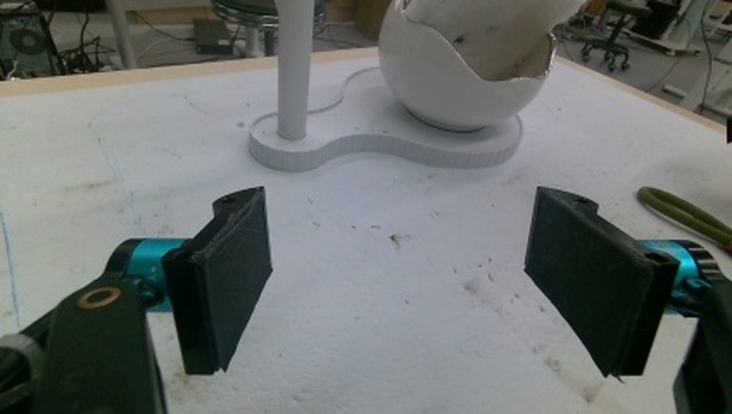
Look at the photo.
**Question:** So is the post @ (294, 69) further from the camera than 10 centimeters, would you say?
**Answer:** Yes.

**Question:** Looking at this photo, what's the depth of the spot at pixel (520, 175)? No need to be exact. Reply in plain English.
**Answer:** The distance between the lens and the spot at pixel (520, 175) is 30 centimeters.

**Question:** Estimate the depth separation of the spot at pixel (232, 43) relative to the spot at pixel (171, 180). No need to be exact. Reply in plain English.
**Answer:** The distance from the camera to the spot at pixel (232, 43) minus the distance to the spot at pixel (171, 180) comes out to 174 centimeters.

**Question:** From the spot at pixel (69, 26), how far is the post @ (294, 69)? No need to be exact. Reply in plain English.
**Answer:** In the real scene, the spot at pixel (69, 26) and the post @ (294, 69) are separated by 233 centimeters, point to point.

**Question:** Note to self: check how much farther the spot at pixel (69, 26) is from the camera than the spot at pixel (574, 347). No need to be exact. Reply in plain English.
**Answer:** Depth-wise, the spot at pixel (69, 26) exceeds the spot at pixel (574, 347) by 168 centimeters.

